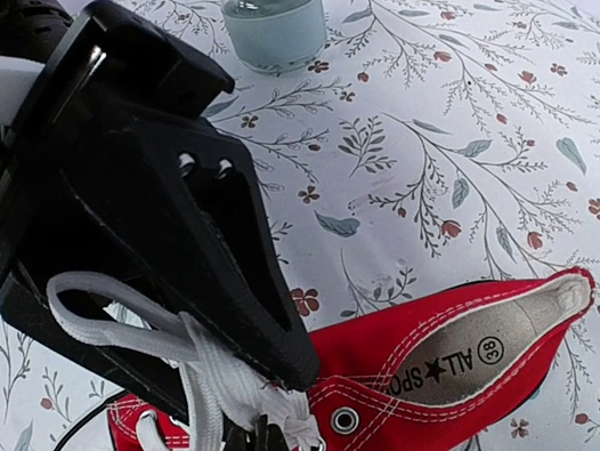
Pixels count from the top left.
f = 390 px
If you read the photo like a line of English text, does the shoe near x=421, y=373 come after or before the middle?
After
In pixel coordinates with the origin at the top-left and y increasing downward, which has the larger y value: the shoe or the pale teal jar?
The shoe
From the camera's view, if a tape measure were pulled out from the gripper to reach the shoe, which way would it extend, right or left?
Right
If the photo is trimmed a little at a time from the bottom, which of the shoe or the pale teal jar gets cut off first?
The shoe
